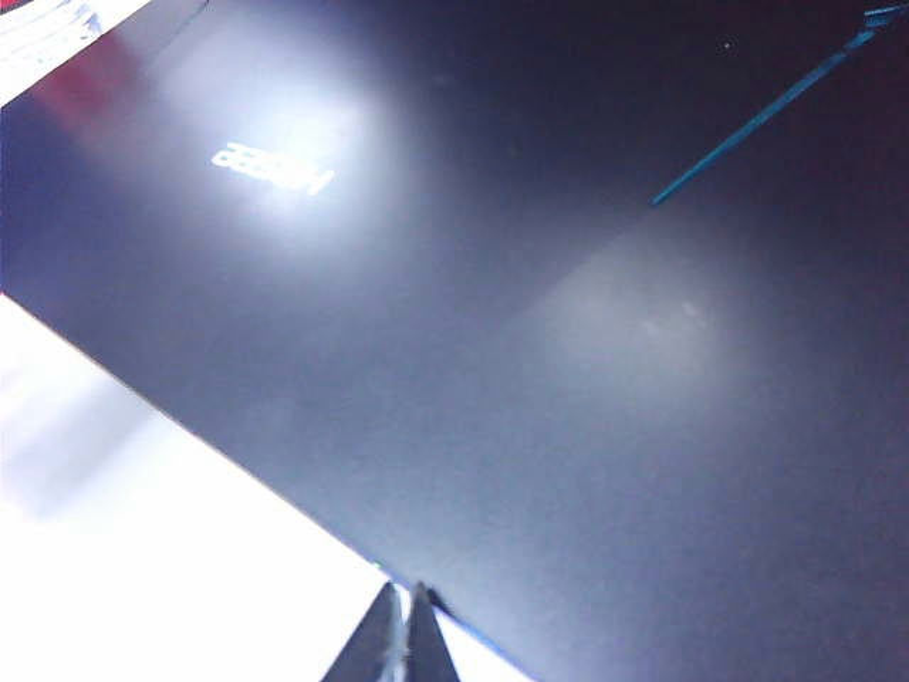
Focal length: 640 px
**Question:** need to line the fingers up with the lid located at column 512, row 343, which way, left or right?
a) left
b) right
**Answer:** b

**Question:** With 10 cm more along my pointing direction, would I still be short of the lid located at column 512, row 343?
a) No
b) Yes
**Answer:** a

**Question:** Quick one: in the hand's frame, is the lid located at column 512, row 343 up or down from the tool line, and how far?
**Answer:** up: 1.0 cm

